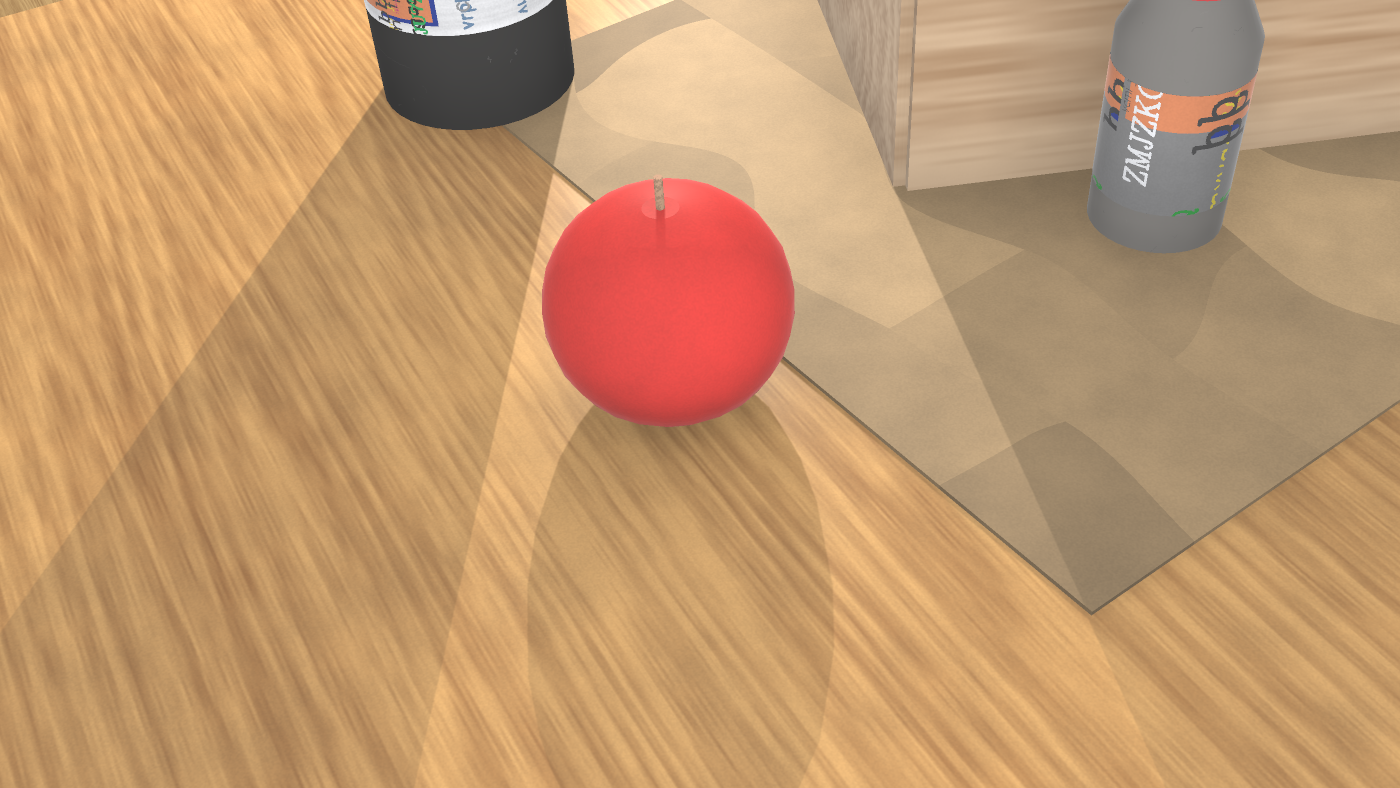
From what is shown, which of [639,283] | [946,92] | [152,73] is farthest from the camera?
[152,73]

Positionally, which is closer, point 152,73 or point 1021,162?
point 1021,162

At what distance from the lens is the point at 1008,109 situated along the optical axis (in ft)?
1.661

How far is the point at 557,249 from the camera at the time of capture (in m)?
0.420

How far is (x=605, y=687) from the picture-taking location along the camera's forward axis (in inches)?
14.78

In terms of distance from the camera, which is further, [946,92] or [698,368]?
[946,92]

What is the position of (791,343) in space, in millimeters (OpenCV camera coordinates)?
(29, -16, 467)

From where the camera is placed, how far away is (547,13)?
1.822 ft

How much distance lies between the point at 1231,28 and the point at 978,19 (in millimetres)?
80

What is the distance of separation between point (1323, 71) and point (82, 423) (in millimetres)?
426

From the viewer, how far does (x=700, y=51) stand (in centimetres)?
60.1

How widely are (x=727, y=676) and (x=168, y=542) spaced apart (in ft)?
0.543

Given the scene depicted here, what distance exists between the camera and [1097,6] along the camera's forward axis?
48.4 centimetres

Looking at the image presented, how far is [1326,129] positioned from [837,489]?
246mm

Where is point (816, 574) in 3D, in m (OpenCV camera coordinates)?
(0.031, 0.048, 0.399)

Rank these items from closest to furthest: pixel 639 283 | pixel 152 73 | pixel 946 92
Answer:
pixel 639 283 < pixel 946 92 < pixel 152 73

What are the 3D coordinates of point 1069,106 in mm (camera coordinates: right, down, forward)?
(126, -98, 509)

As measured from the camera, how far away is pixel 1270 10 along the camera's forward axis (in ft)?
1.620

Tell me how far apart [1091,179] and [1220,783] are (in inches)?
8.89

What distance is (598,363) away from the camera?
1.336 ft

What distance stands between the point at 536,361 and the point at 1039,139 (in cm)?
19.2

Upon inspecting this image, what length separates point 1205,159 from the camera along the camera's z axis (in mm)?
466

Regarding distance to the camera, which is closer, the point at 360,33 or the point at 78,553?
the point at 78,553
